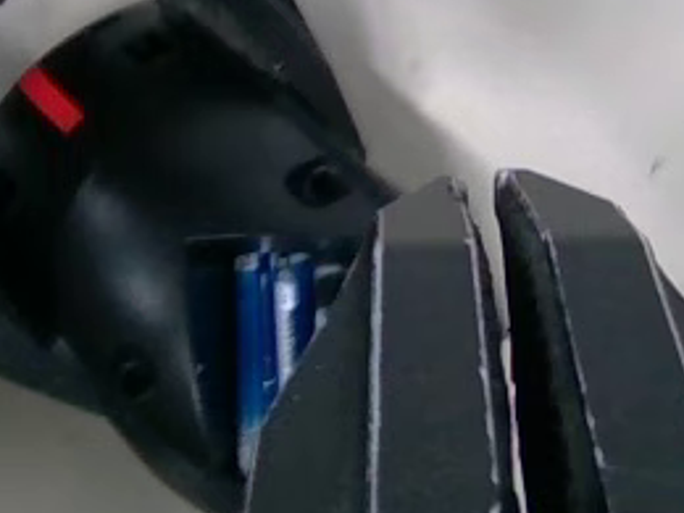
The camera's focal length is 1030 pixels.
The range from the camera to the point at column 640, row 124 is 179 millimetres.
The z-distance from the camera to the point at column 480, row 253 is 78 millimetres.
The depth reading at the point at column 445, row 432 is 64 millimetres.
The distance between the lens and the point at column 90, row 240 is 172 millimetres.
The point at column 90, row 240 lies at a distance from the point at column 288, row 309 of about 36 millimetres.
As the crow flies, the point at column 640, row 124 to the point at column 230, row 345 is 80 millimetres.
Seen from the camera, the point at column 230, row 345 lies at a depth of 165 millimetres.
